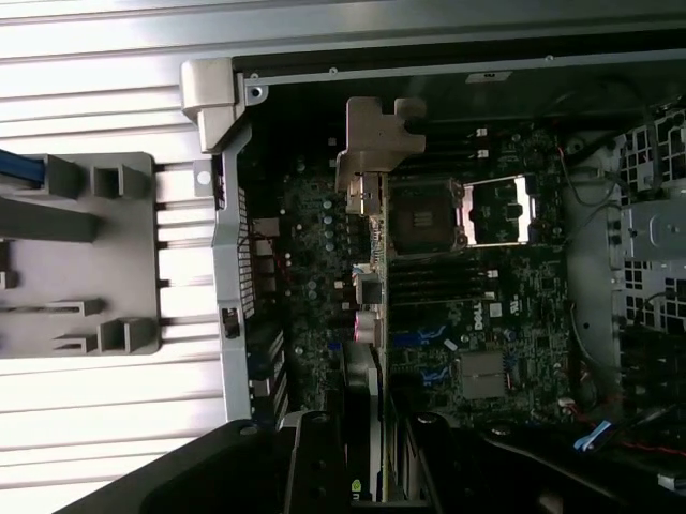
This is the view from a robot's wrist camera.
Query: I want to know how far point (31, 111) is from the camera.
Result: Roughly 17.0 inches.
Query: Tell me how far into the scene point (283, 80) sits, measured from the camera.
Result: Roughly 10.5 inches.
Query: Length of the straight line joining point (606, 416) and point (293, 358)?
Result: Roughly 12.6 inches.
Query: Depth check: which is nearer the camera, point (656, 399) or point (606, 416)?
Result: Point (656, 399).
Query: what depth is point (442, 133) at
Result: Roughly 16.2 inches.
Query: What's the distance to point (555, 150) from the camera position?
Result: Roughly 16.3 inches.
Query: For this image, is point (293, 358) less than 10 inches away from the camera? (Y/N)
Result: N.
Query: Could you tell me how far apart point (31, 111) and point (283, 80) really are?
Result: Roughly 13.0 inches.
